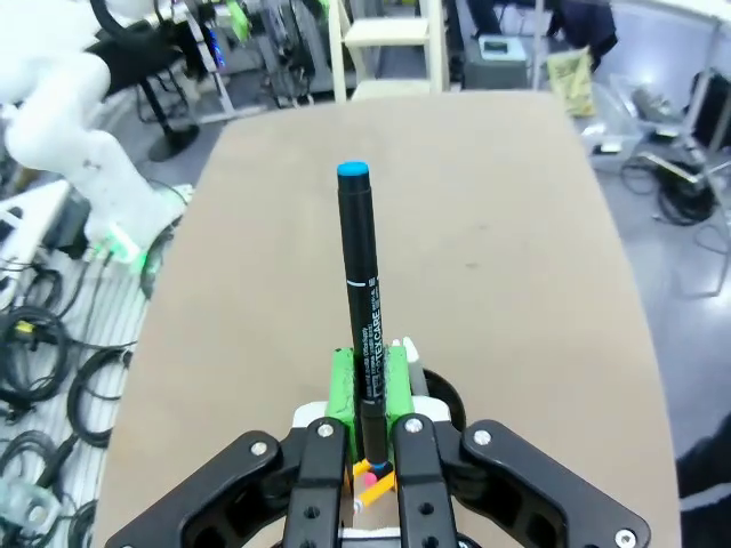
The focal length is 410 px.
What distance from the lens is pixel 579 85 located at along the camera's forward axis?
1.70 meters

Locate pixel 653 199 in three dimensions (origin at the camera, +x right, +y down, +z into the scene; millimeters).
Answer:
(1274, -372, 1501)

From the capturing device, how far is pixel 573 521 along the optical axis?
6.5 cm

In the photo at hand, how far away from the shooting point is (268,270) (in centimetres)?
48.9

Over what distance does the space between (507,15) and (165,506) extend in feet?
9.21

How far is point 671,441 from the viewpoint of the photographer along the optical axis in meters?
0.30

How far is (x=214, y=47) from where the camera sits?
6.876 ft

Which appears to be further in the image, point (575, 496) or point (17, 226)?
point (17, 226)

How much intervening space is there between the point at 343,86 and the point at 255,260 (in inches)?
46.84

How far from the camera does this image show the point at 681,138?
1547 mm

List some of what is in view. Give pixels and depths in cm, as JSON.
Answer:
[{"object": "slim dark pen", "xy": [361, 298], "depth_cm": 11.8}]

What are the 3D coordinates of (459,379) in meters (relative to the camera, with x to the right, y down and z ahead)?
(0.088, 0.091, 0.378)

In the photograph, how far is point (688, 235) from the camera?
1369mm

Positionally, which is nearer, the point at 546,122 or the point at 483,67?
the point at 546,122

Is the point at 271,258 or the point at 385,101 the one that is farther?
the point at 385,101

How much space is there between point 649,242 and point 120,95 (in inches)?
153.15

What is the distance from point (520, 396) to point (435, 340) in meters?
0.10

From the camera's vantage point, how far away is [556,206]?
0.47 meters
